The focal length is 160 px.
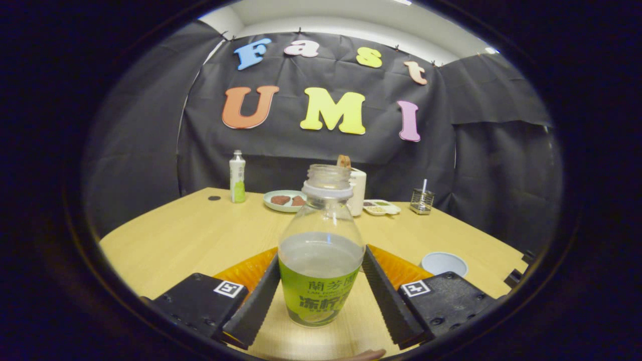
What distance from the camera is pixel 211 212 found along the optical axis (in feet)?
1.148

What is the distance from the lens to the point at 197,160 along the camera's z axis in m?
0.583

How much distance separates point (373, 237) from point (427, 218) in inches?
12.15

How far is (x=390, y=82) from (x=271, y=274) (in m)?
1.111

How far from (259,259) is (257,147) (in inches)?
25.79

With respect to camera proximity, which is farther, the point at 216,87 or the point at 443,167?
the point at 443,167

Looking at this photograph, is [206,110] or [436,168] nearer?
[206,110]

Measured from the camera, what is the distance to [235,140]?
0.627 m

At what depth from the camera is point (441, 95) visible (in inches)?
31.55

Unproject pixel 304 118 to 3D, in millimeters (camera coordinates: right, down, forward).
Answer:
(-96, -345, 685)

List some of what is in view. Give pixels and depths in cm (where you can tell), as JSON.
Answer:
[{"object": "plate", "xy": [285, 200], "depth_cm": 53.6}, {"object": "orange coaster", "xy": [246, 271], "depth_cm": 8.8}, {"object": "wooden table", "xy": [190, 235]}, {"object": "uncapped clear bottle", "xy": [321, 260]}, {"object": "small snack dish", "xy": [380, 207], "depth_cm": 55.9}, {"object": "white container", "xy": [358, 190], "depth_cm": 46.8}]

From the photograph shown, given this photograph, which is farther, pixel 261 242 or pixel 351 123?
pixel 351 123

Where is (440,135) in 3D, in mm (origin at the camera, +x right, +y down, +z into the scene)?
(766, -370, 830)

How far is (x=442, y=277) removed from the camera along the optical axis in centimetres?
6.0

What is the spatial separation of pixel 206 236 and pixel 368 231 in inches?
14.63

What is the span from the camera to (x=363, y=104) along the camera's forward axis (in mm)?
727

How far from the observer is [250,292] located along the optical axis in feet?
0.216

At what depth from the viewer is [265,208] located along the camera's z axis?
46.0 cm
